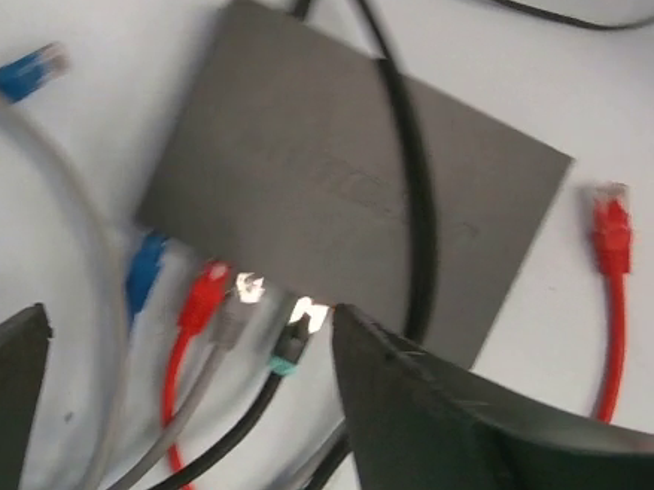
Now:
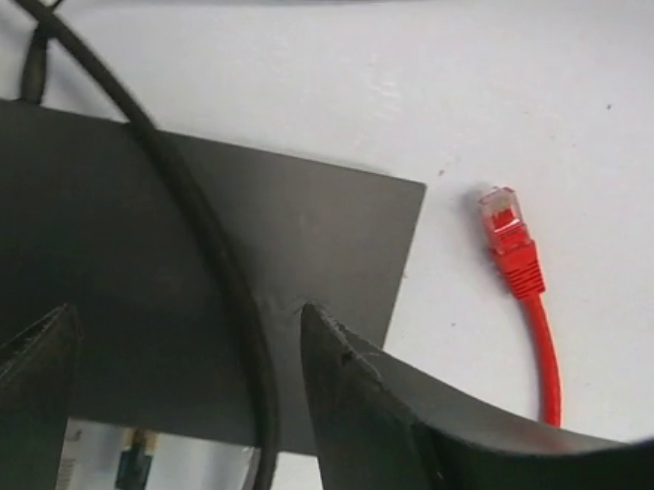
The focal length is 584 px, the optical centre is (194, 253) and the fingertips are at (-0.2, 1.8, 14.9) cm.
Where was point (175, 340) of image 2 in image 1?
[366, 234]
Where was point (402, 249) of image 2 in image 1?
[544, 205]
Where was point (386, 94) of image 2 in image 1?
[545, 94]
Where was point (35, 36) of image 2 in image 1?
out of view
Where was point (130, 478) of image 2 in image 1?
[287, 350]
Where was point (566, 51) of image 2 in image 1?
out of view
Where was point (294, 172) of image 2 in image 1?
[485, 129]
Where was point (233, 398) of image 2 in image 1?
[397, 293]
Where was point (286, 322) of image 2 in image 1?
[451, 237]
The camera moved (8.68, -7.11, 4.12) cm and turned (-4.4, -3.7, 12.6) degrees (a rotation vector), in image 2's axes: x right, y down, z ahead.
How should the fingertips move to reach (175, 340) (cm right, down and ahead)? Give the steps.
In image 1: (366, 234)
Lens distortion: small
With the camera's turn undone = (366, 234) rotated by (4.4, 3.7, -12.6) degrees = (396, 146)
Disparity in x = 396 - 175 = 221 px
Pixels from centre = 396 - 194 = 202 px
Depth = (focal length * move right - pixels from centre * move ahead) / disparity = (584 * 8.68 - 202 * 4.12) / 221 = (5069.12 - 832.24) / 221 = 4236.88 / 221 = 19.2 cm
Right of the camera = (x - centre x) * depth / focal length = (175 - 194) * 19.2 / 584 = -0.6 cm
Down from the camera = (y - centre y) * depth / focal length = (340 - 253) * 19.2 / 584 = 2.9 cm
From the fingertips = (right, down, depth) - fingertips = (-0.6, 2.9, 19.2) - (-0.2, 1.8, 14.9) = (-0.4, 1.1, 4.3) cm
Between the fingers? no
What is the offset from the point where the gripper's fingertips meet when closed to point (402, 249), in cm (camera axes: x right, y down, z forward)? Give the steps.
In image 1: (544, 205)
Lens distortion: small
With the camera's turn undone = (544, 205) rotated by (4.4, 3.7, -12.6) degrees = (577, 73)
Disparity in y = 73 - 249 = -176 px
Pixels from centre = 73 - 253 = -180 px
Depth = (focal length * move down - pixels from centre * move ahead) / disparity = (584 * (-7.11) - (-180) * 4.12) / (-176) = (-4152.24 - (-741.6)) / (-176) = -3410.64 / (-176) = 19.4 cm
Right of the camera = (x - centre x) * depth / focal length = (402 - 194) * 19.4 / 584 = 6.9 cm
Down from the camera = (y - centre y) * depth / focal length = (249 - 253) * 19.4 / 584 = -0.1 cm
From the fingertips = (right, down, depth) - fingertips = (6.9, -0.1, 19.4) - (-0.2, 1.8, 14.9) = (7.1, -1.9, 4.5) cm
Between the fingers? no
